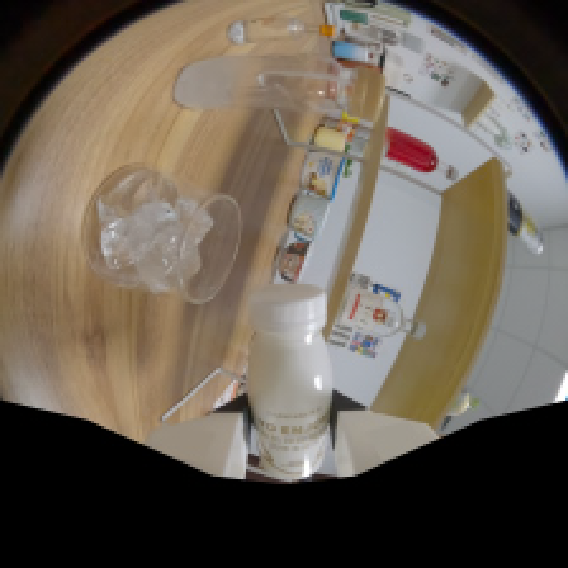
Operator: Estimate the distance that separates the point at (237, 305) and the point at (97, 275).
[A] 15 centimeters
[B] 22 centimeters
[C] 32 centimeters
Robot: C
Operator: Do you think the point at (193, 148) or the point at (427, 313) is closer to the camera?
[A] the point at (427, 313)
[B] the point at (193, 148)
Robot: B
Operator: What's the 3D distance the point at (300, 353) to the point at (193, 148)?
[A] 19 centimeters
[B] 7 centimeters
[C] 11 centimeters
Robot: A
Operator: Give the depth of the point at (97, 275) relative to the camera.
[A] 22 centimeters
[B] 11 centimeters
Robot: B
Operator: Quick check: how far is the point at (417, 242) from the point at (419, 242)? (Unit: cm) A rough figure will do.
Robot: 3 centimeters.
Operator: I want to know how far the point at (237, 305) is from the camera.
[A] 225 centimeters
[B] 74 centimeters
[C] 129 centimeters
[D] 43 centimeters
Robot: D
Operator: Give me the range from the camera to the point at (300, 353).
[A] 9 centimeters
[B] 5 centimeters
Robot: A
Operator: please estimate depth for the point at (417, 242)
[A] 182 centimeters
[B] 1339 centimeters
[C] 354 centimeters
[D] 688 centimeters
Robot: A
